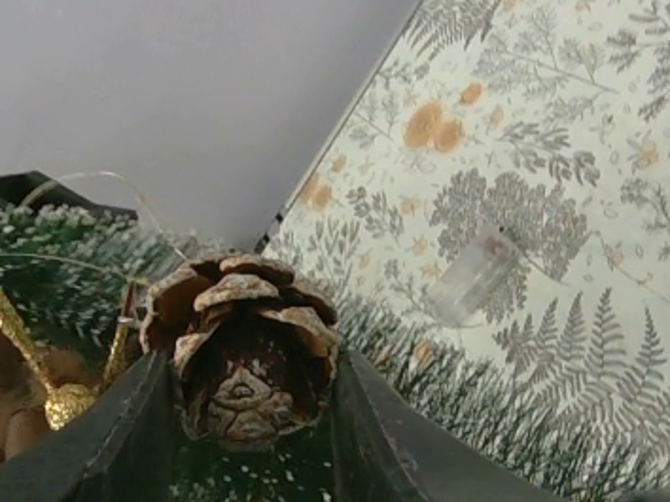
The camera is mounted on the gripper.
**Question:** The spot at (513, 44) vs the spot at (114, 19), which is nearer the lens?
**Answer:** The spot at (513, 44)

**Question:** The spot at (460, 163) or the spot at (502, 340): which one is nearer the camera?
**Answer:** The spot at (502, 340)

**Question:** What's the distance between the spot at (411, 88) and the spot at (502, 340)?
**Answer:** Around 288 mm

